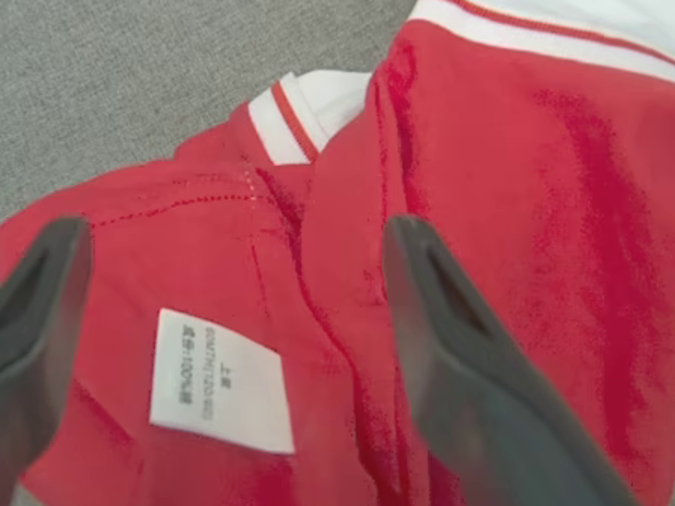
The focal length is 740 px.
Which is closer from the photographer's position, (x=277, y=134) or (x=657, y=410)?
(x=657, y=410)

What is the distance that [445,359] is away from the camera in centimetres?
8.5

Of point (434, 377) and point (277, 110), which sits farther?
point (277, 110)

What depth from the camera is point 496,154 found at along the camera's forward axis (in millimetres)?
184

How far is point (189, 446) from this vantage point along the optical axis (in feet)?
0.48

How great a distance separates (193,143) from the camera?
23.2 cm

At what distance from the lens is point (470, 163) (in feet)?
0.60

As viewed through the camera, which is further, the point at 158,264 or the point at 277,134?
the point at 277,134

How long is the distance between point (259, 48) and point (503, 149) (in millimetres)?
105

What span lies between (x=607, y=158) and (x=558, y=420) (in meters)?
0.12

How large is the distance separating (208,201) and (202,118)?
7.6cm

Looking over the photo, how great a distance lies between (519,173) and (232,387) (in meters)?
0.09

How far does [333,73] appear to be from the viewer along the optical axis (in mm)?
226

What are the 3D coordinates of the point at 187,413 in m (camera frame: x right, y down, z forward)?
(-0.030, 0.032, 0.148)

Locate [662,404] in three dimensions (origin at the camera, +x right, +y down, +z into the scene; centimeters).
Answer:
(7.4, 3.5, 18.6)

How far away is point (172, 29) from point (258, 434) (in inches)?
6.39

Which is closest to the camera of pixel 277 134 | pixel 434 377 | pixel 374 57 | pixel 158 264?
pixel 434 377

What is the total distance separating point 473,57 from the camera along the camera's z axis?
0.19 meters

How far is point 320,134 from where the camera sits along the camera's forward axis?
8.38 inches

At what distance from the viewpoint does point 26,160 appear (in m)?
0.25

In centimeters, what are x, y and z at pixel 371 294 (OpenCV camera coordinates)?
(0.7, 0.9, 17.6)

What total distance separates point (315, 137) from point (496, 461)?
14.8 cm

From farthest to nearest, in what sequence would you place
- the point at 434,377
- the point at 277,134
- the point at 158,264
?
1. the point at 277,134
2. the point at 158,264
3. the point at 434,377
